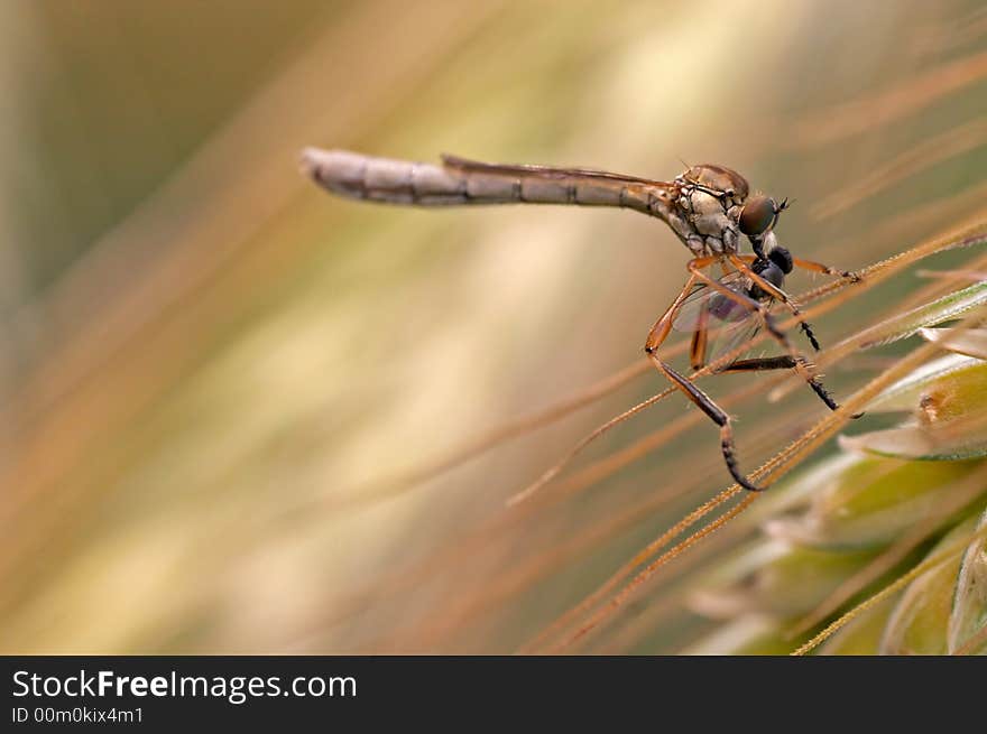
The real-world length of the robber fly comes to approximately 0.014 m.
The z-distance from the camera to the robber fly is 0.048 m.
